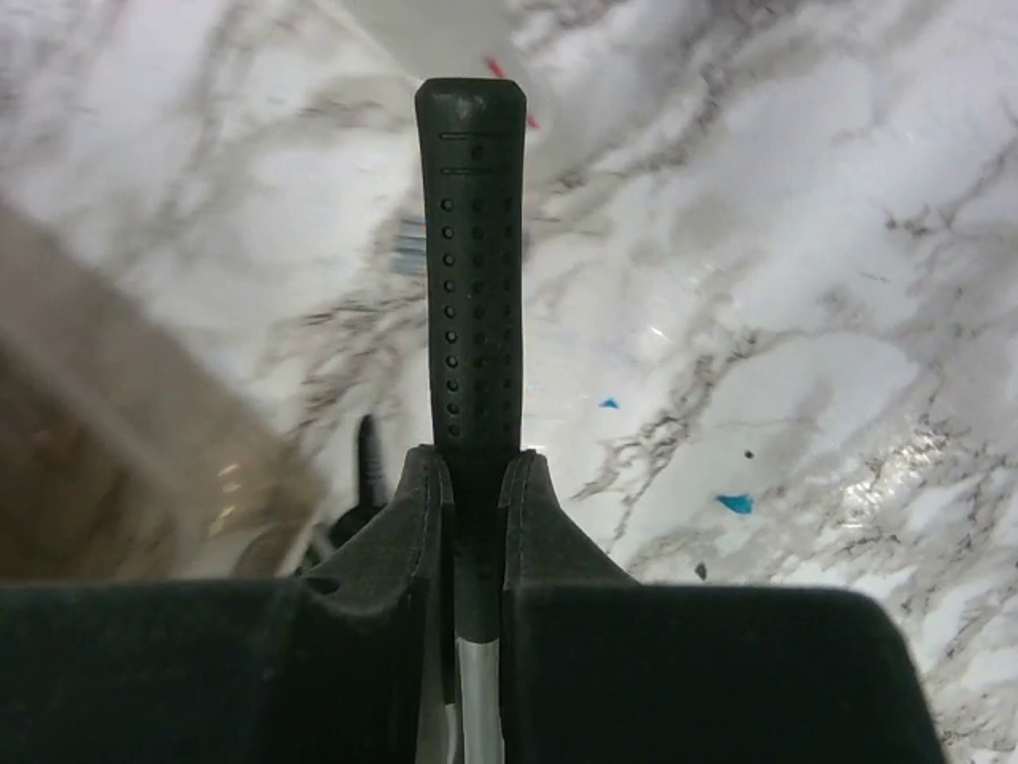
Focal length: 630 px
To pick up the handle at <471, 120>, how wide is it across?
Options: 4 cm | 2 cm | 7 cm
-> 2 cm
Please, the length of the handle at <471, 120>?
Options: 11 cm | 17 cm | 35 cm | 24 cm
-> 11 cm
